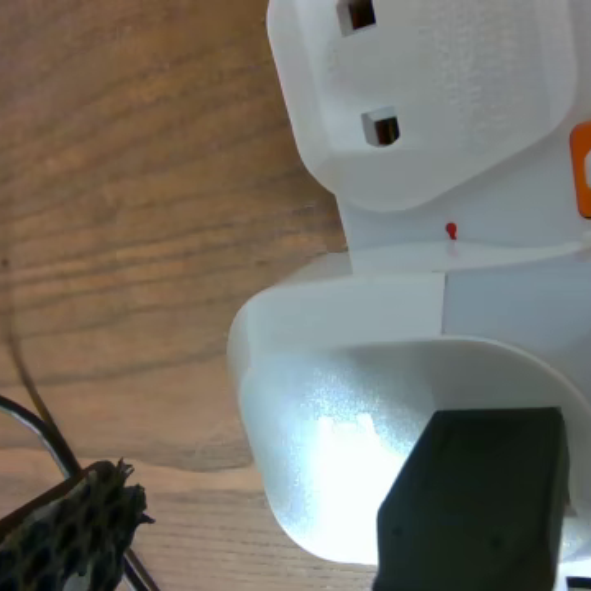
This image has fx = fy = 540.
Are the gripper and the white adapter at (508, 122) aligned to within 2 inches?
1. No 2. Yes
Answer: 1
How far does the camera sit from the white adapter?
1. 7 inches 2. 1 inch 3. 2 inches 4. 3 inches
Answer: 4
